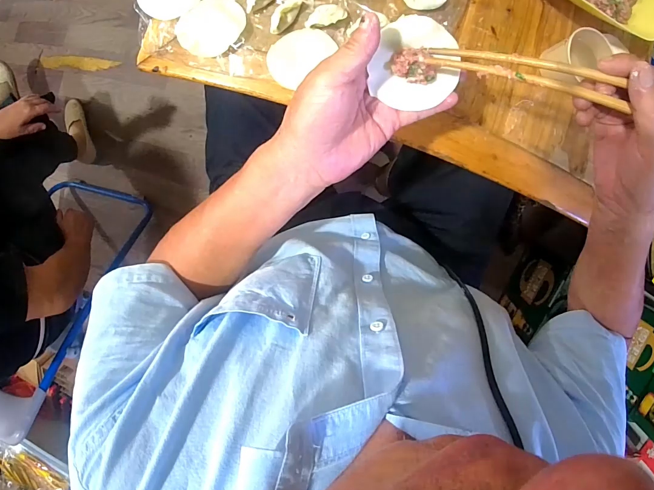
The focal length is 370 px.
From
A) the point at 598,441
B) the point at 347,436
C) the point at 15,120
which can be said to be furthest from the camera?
the point at 15,120

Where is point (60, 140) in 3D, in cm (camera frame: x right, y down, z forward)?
(-78.9, -31.1, 86.5)

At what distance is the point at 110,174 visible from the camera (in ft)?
3.556

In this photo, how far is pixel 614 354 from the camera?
0.288m

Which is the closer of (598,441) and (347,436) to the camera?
(347,436)

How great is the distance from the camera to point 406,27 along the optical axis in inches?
9.90

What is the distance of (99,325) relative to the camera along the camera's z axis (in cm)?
26.2

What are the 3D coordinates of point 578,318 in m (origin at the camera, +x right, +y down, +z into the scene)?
(0.276, 0.080, 0.335)

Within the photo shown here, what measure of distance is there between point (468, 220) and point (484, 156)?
0.435 ft

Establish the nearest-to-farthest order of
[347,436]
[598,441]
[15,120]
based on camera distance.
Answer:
[347,436]
[598,441]
[15,120]

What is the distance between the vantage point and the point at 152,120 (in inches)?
40.53

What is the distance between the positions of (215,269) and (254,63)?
23.2 centimetres

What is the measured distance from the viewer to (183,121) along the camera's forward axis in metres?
1.009

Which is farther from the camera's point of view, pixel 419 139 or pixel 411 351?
pixel 419 139

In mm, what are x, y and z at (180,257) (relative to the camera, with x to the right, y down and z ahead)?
(-137, 11, 333)

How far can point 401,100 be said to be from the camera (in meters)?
0.278

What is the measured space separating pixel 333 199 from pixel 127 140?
0.887 meters

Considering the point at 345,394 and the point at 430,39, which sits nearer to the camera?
the point at 345,394

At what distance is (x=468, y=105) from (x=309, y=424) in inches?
14.90

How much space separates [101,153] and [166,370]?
3.717ft

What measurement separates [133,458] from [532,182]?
488mm

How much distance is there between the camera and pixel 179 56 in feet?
1.242

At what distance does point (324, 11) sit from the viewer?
35.0 centimetres
